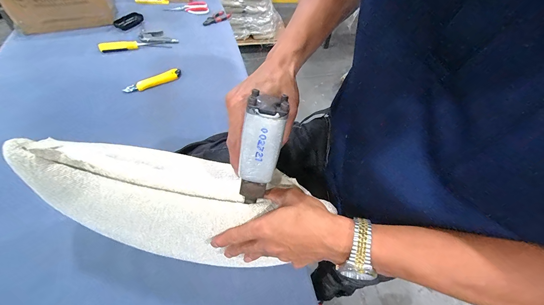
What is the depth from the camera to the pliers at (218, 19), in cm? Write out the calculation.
Edge pixels: (202, 23), (231, 14)
Physical span across the line of sight ≈ 12.5 cm
Span in pixels = √((231 − 202)² + (23 − 14)²) = 30 px
Focal length ≈ 250 px
Distance = focal length × physical span ÷ span in pixels = 250 × 12.5 ÷ 30 = 104.2 cm
